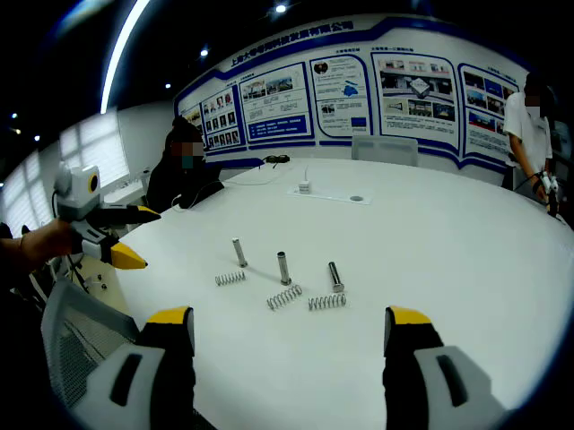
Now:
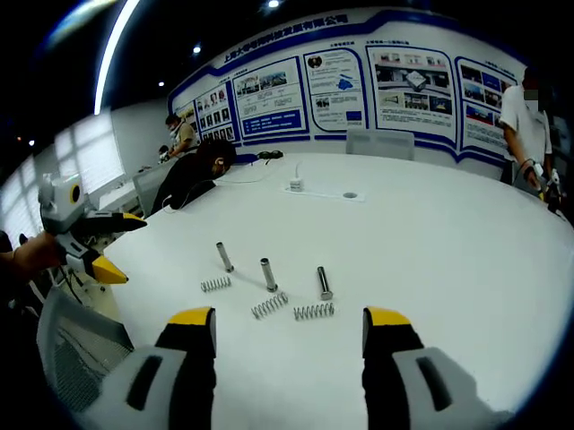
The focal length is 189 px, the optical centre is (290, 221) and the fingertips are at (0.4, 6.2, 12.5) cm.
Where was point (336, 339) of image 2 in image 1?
[349, 328]
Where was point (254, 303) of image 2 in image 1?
[269, 295]
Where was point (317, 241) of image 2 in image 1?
[326, 239]
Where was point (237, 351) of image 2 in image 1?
[251, 342]
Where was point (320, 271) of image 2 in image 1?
[331, 266]
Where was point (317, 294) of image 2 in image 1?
[328, 286]
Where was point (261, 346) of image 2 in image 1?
[276, 335]
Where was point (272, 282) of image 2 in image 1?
[286, 276]
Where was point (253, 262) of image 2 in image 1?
[266, 258]
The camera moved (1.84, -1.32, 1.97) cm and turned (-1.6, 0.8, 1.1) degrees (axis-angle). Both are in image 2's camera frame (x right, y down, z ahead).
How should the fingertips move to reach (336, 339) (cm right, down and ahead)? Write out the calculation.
Match in image 1: (349, 328)
Lens distortion: too large to triangulate
Depth ~ 18.8 cm
Right of the camera ~ 5.5 cm
Down from the camera ~ 14.0 cm
Offset = (right, down, depth) - fingertips = (5.5, 14.0, 18.8) - (0.4, 6.2, 12.5) = (5.1, 7.8, 6.3) cm
Between the fingers? no
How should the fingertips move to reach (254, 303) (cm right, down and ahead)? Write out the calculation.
Match in image 1: (269, 295)
Lens distortion: too large to triangulate
Depth ~ 25.2 cm
Right of the camera ~ -5.3 cm
Down from the camera ~ 11.9 cm
Offset = (right, down, depth) - fingertips = (-5.3, 11.9, 25.2) - (0.4, 6.2, 12.5) = (-5.7, 5.7, 12.7) cm
Between the fingers? no
